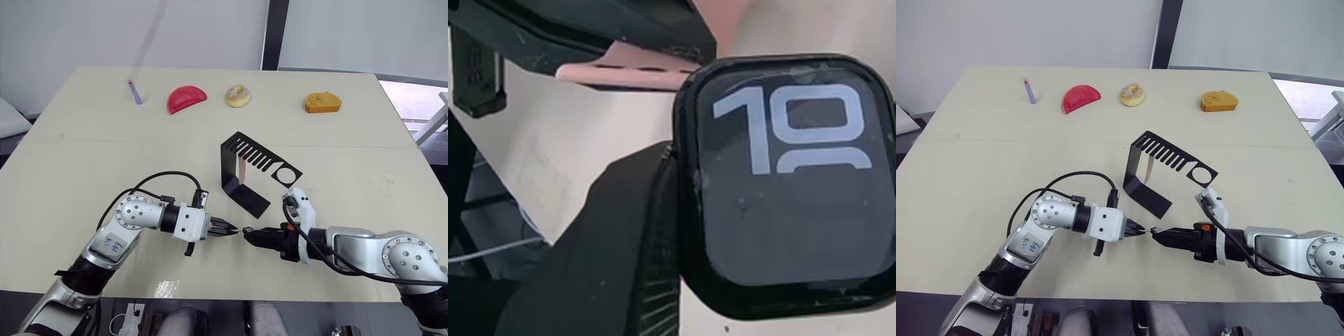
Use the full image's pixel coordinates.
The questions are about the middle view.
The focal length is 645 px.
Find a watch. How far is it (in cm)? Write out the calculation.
Position in the image: (798, 183)
Opposite edges: (788, 57), (805, 315)
Span in the image = sqrt((805 - 788)**2 + (315 - 57)**2) = 259 px
True span ~ 3.8 cm
Depth = focal length * true span / span in the image = 645 * 3.8 / 259 = 9.5 cm
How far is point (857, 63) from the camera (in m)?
0.102
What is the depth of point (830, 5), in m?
0.192
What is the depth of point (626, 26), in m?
0.121
